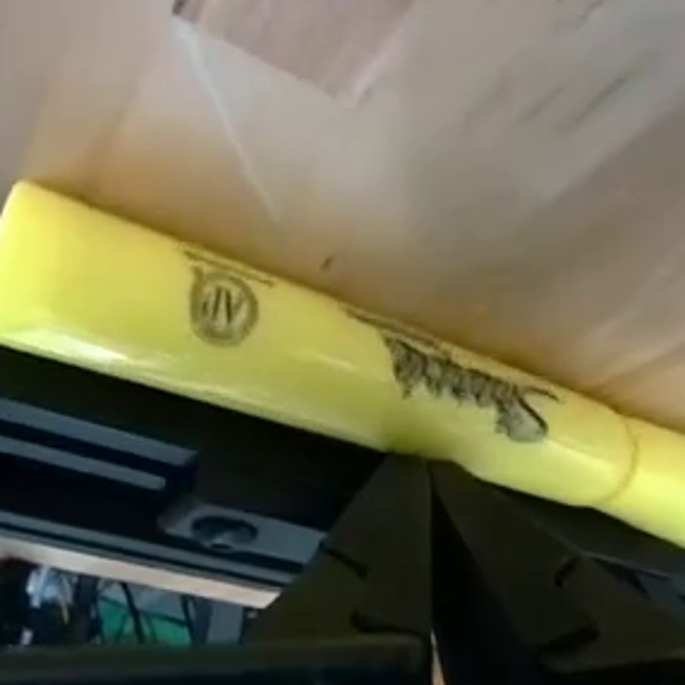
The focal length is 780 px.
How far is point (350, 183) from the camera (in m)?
0.084
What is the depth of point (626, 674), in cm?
4.7
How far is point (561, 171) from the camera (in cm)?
8.0
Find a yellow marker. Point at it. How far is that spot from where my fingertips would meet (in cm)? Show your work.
Where the fingertips would meet: pixel (435, 490), depth ≈ 11.0 cm
Yellow marker: pixel (108, 298), depth ≈ 8.5 cm
Forward = object depth - fingertip depth = 8.5 - 11.0 = -2.5 cm
Right of the fingertips ≈ -3.8 cm
Down from the fingertips ≈ -2.5 cm
Straight-line distance = √(forward² + right² + down²) = √((-2.5)² + (-3.8)² + (-2.5)²) = 5.2 cm
